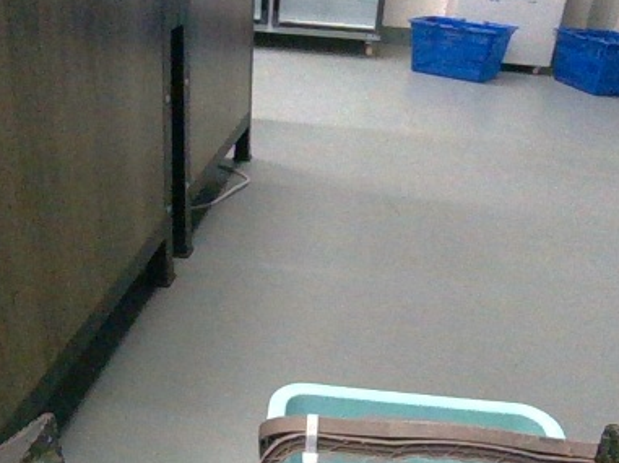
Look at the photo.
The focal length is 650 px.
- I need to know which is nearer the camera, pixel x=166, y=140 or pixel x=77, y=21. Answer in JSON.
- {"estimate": "pixel x=77, y=21"}
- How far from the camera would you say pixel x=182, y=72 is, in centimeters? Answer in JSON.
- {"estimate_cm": 113}
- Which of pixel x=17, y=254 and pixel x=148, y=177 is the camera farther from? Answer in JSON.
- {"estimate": "pixel x=148, y=177"}
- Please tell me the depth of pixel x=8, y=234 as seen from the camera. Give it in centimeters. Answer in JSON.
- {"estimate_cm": 64}
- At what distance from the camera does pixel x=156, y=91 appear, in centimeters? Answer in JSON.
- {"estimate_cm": 106}
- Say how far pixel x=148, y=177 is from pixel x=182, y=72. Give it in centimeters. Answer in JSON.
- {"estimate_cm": 20}
